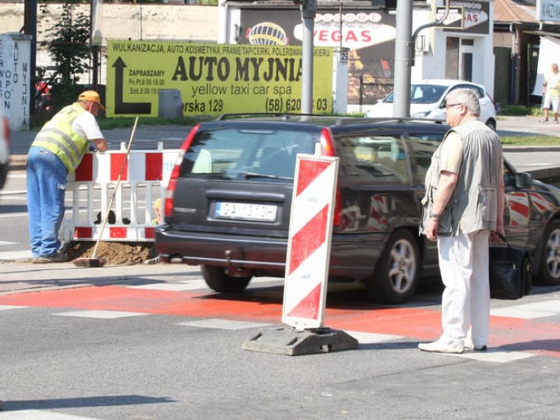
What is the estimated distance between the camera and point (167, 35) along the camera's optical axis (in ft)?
215

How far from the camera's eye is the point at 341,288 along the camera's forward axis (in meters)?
12.1

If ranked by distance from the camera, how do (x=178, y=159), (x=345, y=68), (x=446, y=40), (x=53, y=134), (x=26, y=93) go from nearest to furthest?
(x=178, y=159) → (x=53, y=134) → (x=26, y=93) → (x=345, y=68) → (x=446, y=40)

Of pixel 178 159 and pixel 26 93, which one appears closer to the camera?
pixel 178 159

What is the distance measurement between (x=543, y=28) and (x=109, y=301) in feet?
144

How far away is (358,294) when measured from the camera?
38.6 feet

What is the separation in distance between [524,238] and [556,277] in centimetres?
70

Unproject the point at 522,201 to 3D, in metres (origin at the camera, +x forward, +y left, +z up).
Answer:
(12.17, -2.32, 0.08)

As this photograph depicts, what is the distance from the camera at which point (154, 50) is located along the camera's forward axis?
113ft

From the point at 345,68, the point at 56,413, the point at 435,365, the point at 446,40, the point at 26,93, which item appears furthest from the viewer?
the point at 446,40

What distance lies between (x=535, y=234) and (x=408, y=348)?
12.9 ft

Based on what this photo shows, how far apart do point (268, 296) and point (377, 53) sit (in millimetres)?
35357

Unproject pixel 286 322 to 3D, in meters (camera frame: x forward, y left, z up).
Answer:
(8.59, -0.05, -0.76)

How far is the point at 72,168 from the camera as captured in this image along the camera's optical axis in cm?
1357

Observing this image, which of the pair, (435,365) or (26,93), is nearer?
(435,365)

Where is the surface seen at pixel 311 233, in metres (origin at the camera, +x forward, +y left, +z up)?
(8.37, -0.21, -0.16)

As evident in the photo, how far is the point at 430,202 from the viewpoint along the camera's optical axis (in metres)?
8.60

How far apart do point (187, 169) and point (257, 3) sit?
37.7m

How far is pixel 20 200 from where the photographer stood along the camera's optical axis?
20.2 meters

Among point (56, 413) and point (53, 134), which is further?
point (53, 134)

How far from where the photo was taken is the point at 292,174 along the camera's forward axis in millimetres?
10425

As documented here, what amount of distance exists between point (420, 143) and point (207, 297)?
92.7 inches

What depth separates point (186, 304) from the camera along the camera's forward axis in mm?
10863
